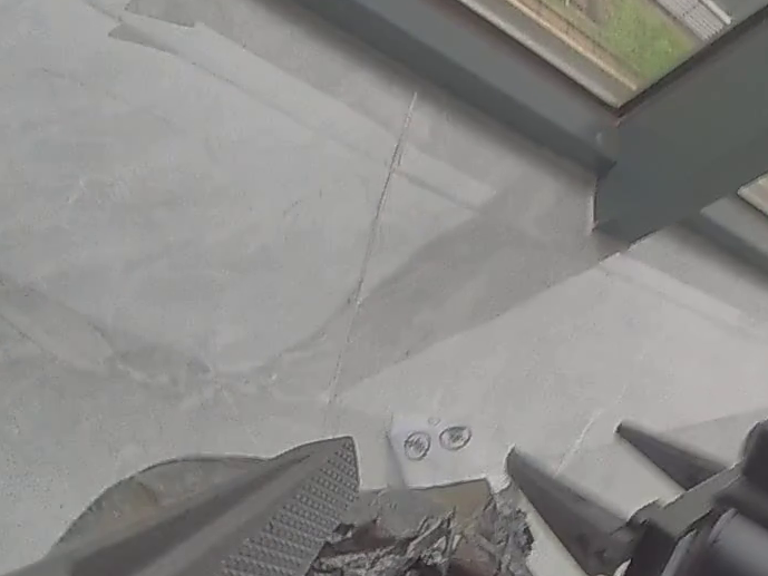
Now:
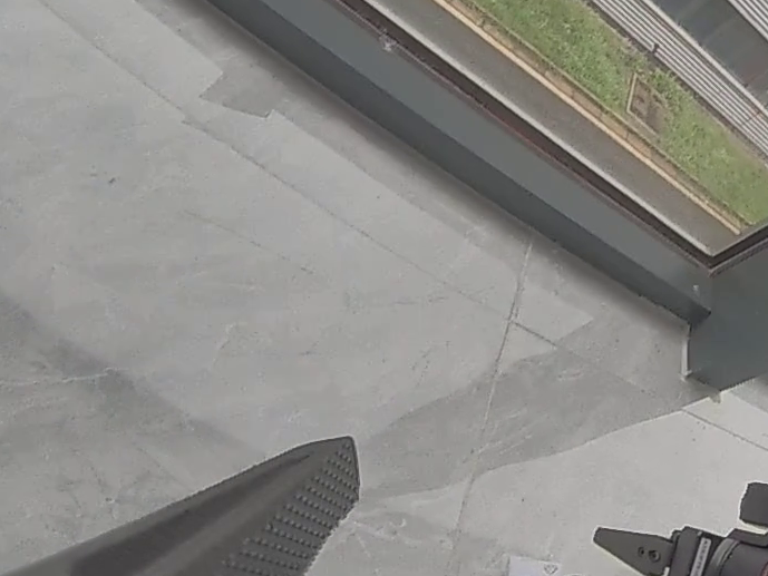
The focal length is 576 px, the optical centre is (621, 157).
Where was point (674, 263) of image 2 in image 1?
[580, 115]
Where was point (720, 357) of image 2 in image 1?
[625, 205]
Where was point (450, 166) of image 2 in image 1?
[325, 14]
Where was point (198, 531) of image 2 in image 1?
on the gripper
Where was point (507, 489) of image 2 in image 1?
[389, 342]
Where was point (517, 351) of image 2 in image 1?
[400, 200]
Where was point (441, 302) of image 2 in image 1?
[314, 150]
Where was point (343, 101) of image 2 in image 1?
out of view
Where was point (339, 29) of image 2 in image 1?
out of view
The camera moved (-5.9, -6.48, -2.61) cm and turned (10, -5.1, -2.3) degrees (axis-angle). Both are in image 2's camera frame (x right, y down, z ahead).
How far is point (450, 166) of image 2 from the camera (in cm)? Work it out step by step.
In image 1: (325, 14)
Lens distortion: too large to triangulate
Depth ~ 57.0 cm
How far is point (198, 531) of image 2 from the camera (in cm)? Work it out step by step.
In image 1: it moves with the camera, so can't triangulate
Depth ~ 5.4 cm
